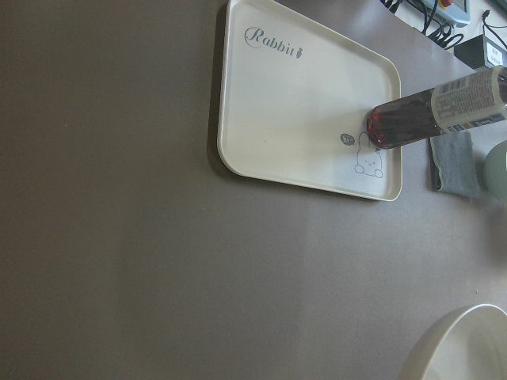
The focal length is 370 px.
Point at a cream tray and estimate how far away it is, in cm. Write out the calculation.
Pixel: (301, 104)
Edges: (307, 187), (318, 23)
Apparent size = sqrt((318 - 307)^2 + (187 - 23)^2) = 164 px
Actual size ≈ 22.4 cm
Distance = focal length * actual size / apparent size = 370 * 22.4 / 164 = 50.5 cm
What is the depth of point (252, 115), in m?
0.421
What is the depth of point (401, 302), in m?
0.534
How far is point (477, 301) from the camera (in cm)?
65.1
